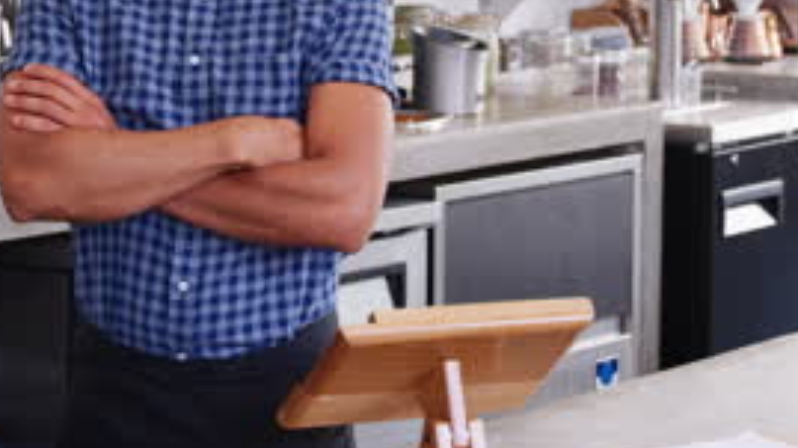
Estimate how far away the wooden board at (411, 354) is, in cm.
199.5
